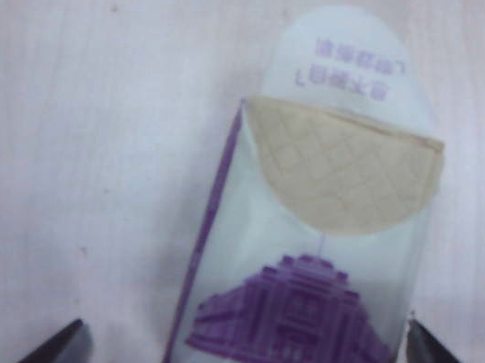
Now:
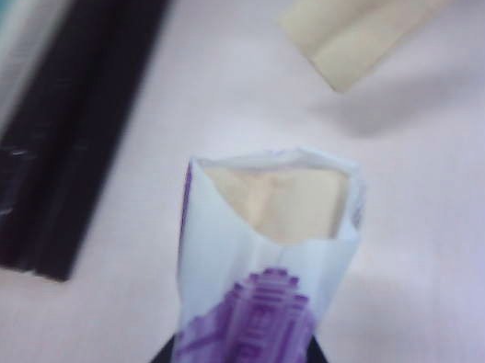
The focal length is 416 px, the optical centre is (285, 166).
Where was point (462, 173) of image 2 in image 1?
out of view
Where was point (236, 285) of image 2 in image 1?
moved
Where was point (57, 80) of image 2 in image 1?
out of view
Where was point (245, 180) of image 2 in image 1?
moved
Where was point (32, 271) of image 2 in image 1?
out of view
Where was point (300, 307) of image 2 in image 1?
moved
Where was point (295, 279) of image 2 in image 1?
moved
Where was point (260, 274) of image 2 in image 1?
moved
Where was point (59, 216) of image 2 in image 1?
out of view
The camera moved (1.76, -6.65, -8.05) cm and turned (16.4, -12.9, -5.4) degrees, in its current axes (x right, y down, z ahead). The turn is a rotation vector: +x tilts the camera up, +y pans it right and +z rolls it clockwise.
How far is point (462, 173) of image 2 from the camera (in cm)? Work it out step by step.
Match in image 1: out of view, so can't triangulate
Estimated depth ~ 23.1 cm
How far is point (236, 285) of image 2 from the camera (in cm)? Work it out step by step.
Match in image 1: it moved, so can't triangulate
Estimated depth ~ 8.1 cm
